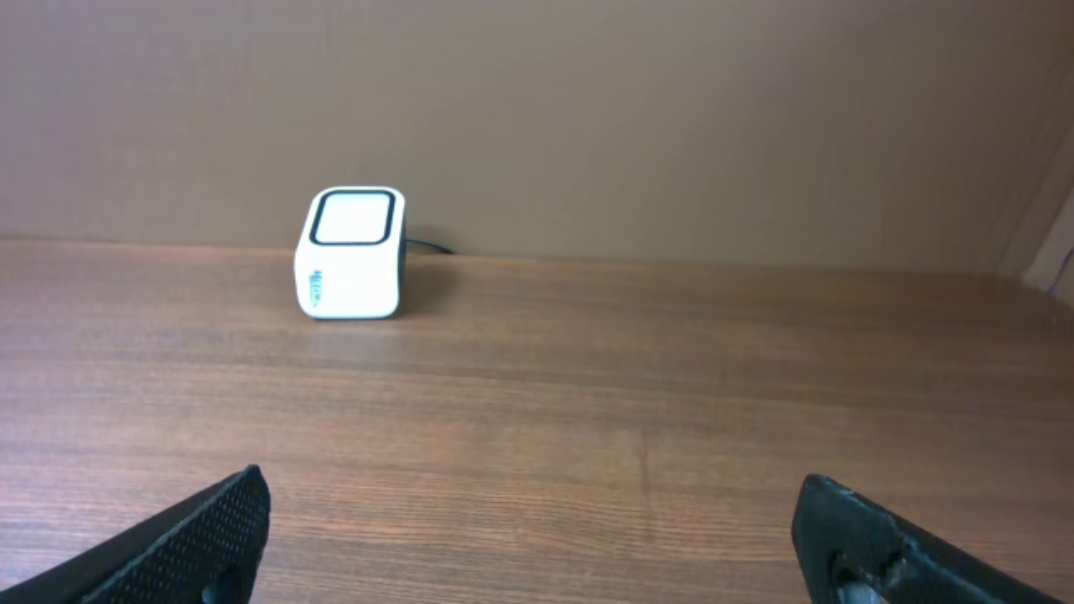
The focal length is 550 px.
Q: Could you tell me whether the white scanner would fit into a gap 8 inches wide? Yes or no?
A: Yes.
